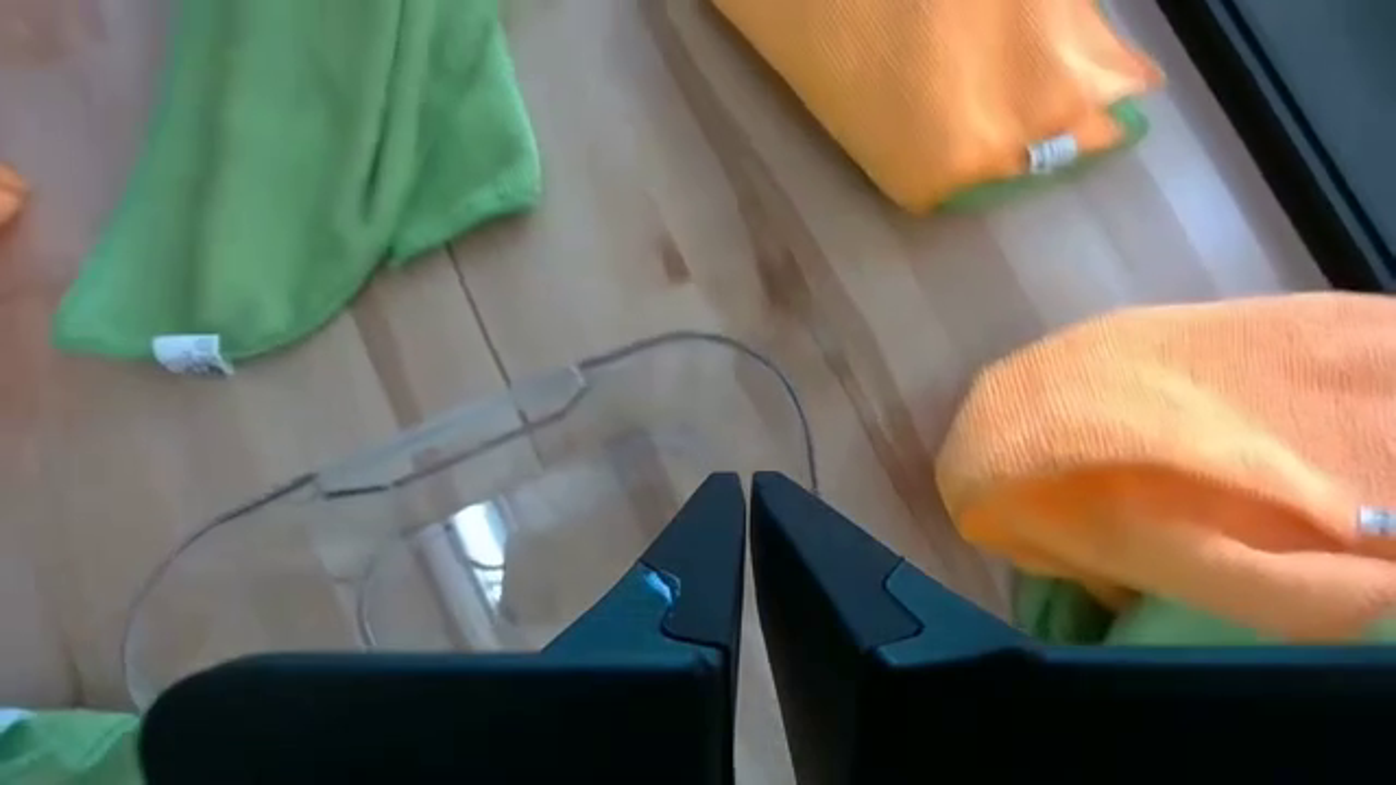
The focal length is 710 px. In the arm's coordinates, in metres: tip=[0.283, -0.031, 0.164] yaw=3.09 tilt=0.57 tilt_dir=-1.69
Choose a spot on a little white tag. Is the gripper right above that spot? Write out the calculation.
Little white tag: pixel (186, 352)
Spot straight below the gripper: (701, 529)
Offset right in the picture ≈ -0.188 m
Offset up in the picture ≈ 0.062 m
Picture right, in the arm's axes = (cos(yaw), sin(yaw)) = (cos(3.09), sin(3.09)) = (-0.999, 0.052)
Picture up, in the arm's axes = (-sin(yaw), cos(yaw)) = (-0.052, -0.999)
Move = offset right × picture right + offset up × picture up = -0.188 × (-0.999, 0.052) + 0.062 × (-0.052, -0.999) = (0.185, -0.072) m
New position = tip + move = (0.283, -0.031) + (0.185, -0.072) = (0.468, -0.103) m
Length of the move = √(0.185² + (-0.072)²) = 0.199 m
Lined up (within 0.02 m)? 0.199 ≥ 0.02, so no
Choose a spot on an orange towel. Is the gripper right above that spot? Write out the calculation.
Orange towel: pixel (1165, 465)
Spot straight below the gripper: (701, 529)
Offset right in the picture ≈ 0.140 m
Offset up in the picture ≈ 0.018 m
Picture right, in the arm's axes = (cos(yaw), sin(yaw)) = (cos(3.09), sin(3.09)) = (-0.999, 0.052)
Picture up, in the arm's axes = (-sin(yaw), cos(yaw)) = (-0.052, -0.999)
Move = offset right × picture right + offset up × picture up = 0.140 × (-0.999, 0.052) + 0.018 × (-0.052, -0.999) = (-0.141, -0.011) m
New position = tip + move = (0.283, -0.031) + (-0.141, -0.011) = (0.142, -0.042) m
Length of the move = √((-0.141)² + (-0.011)²) = 0.141 m
Lined up (within 0.02 m)? 0.141 ≥ 0.02, so no
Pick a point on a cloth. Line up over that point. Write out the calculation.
Cloth: pixel (341, 138)
Spot straight below the gripper: (701, 529)
Offset right in the picture ≈ -0.141 m
Offset up in the picture ≈ 0.148 m
Picture right, in the arm's axes = (cos(yaw), sin(yaw)) = (cos(3.09), sin(3.09)) = (-0.999, 0.052)
Picture up, in the arm's axes = (-sin(yaw), cos(yaw)) = (-0.052, -0.999)
Move = offset right × picture right + offset up × picture up = -0.141 × (-0.999, 0.052) + 0.148 × (-0.052, -0.999) = (0.133, -0.155) m
New position = tip + move = (0.283, -0.031) + (0.133, -0.155) = (0.416, -0.186) m
Length of the move = √(0.133² + (-0.155)²) = 0.204 m
Lined up to begin with (within 0.02 m)? 0.204 ≥ 0.02, so no
